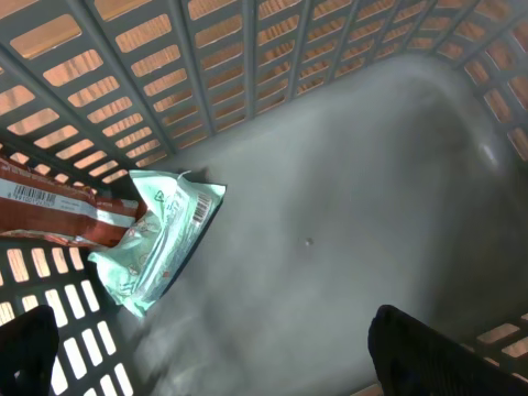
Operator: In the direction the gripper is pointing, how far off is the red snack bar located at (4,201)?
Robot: 3.8 in
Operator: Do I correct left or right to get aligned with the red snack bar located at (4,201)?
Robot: Left
